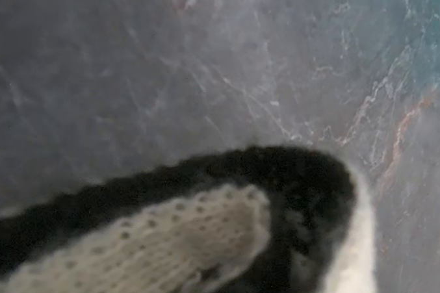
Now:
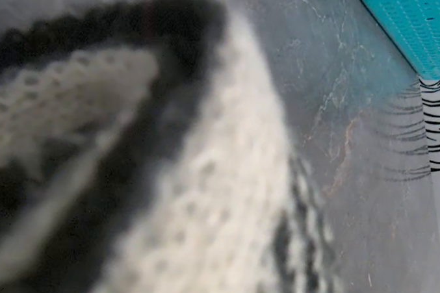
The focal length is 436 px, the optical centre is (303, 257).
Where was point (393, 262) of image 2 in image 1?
[433, 284]
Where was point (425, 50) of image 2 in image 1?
out of view
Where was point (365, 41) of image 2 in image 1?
out of view
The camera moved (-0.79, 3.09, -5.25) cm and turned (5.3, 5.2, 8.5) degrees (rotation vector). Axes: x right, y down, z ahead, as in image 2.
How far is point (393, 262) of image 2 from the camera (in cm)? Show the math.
In image 1: (433, 284)
Lens distortion: small
Corrected for the turn = (433, 284) rotated by (-5.3, -5.2, -8.5) degrees = (397, 307)
Disparity in y = 307 − 262 = 45 px
Pixels from centre = 307 − 257 = 50 px
Depth = (focal length × move down − pixels from centre × move ahead) / disparity = (436 × 3.09 − 50 × (-5.25)) / 45 = (1347.24 − (-262.5)) / 45 = 1609.74 / 45 = 35.8 cm
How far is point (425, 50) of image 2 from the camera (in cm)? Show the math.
In image 1: out of view, so can't triangulate
Depth by eye ≈ 43.0 cm
